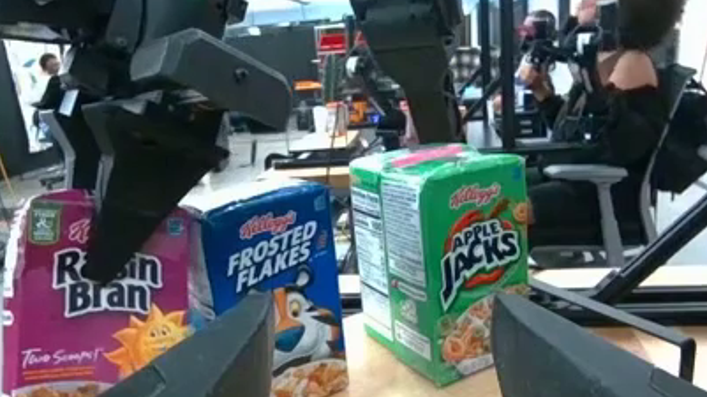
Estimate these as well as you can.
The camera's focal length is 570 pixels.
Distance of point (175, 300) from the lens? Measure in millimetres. about 269mm
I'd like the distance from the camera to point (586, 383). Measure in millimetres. about 73mm
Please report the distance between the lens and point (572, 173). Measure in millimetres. about 1782mm
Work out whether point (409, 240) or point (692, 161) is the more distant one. point (692, 161)
